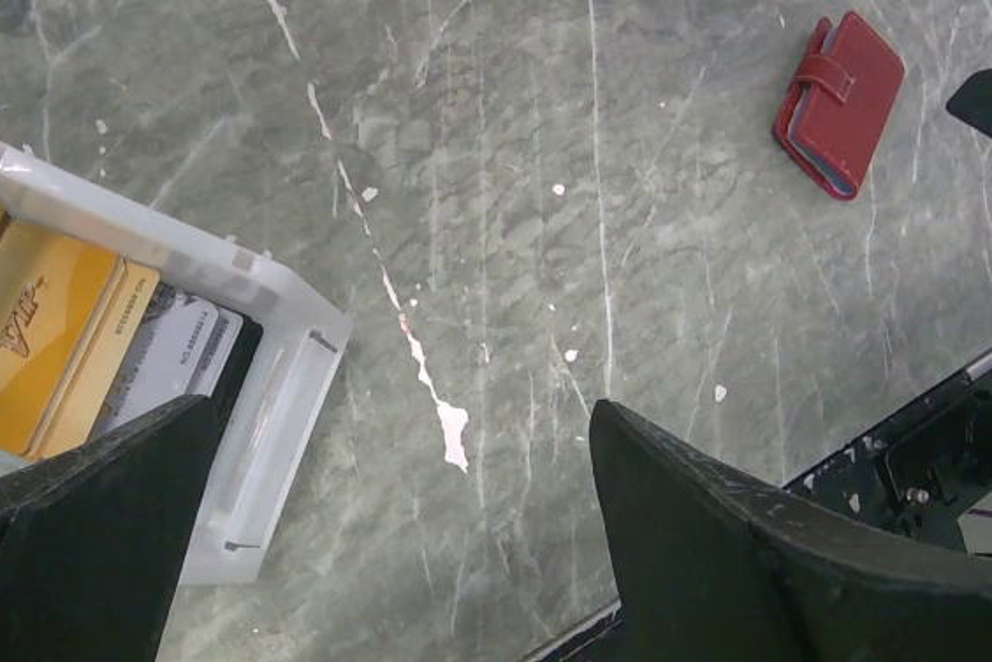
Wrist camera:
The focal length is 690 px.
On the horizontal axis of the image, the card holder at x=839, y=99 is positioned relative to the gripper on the right.
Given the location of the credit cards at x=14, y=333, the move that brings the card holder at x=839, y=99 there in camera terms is 437 mm left, 152 mm down and 168 mm back.
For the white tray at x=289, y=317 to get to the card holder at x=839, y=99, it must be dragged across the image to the right.
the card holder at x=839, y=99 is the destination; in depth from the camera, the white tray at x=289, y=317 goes farther
